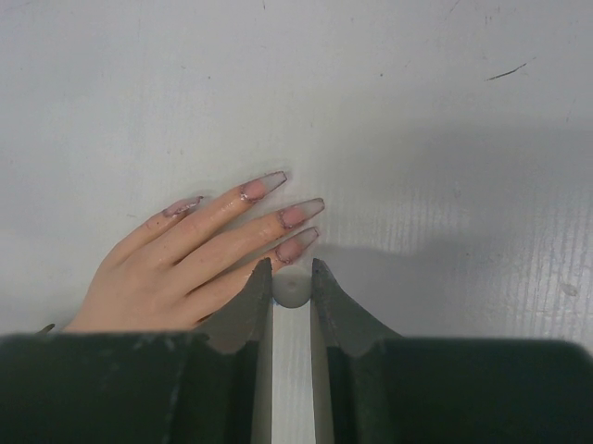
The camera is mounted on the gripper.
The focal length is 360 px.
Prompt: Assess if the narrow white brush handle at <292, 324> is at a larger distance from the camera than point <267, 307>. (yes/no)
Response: yes

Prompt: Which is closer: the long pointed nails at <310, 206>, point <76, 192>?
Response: the long pointed nails at <310, 206>

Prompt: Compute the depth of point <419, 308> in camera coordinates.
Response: 16.3 centimeters

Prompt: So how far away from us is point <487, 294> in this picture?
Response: 15.1 centimeters

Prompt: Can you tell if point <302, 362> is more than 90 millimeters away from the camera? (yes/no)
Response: yes

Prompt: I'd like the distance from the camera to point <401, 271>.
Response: 16.7 centimeters

